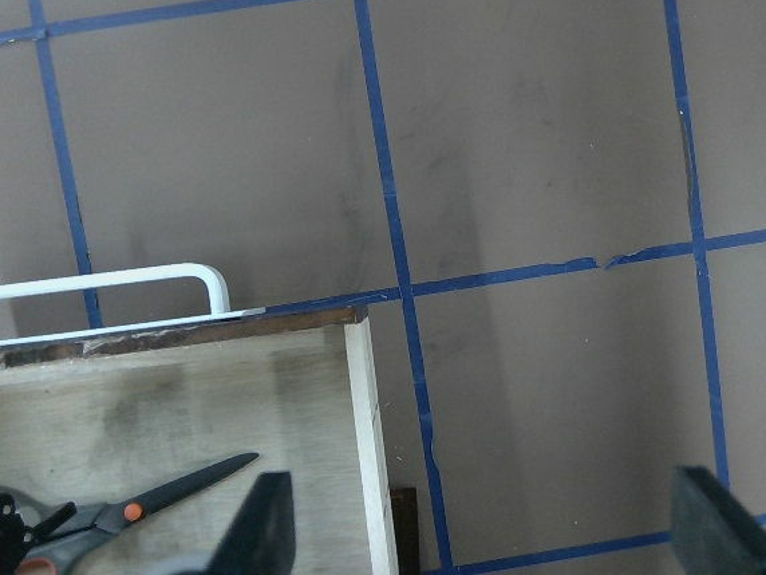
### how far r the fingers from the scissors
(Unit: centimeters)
approx. 30.9 cm

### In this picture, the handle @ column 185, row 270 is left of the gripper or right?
left

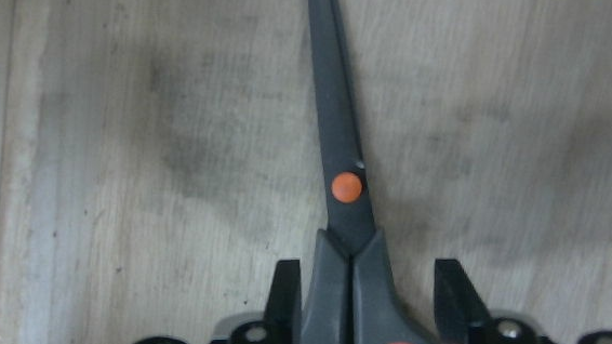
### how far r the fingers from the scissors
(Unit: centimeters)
approx. 0.5 cm

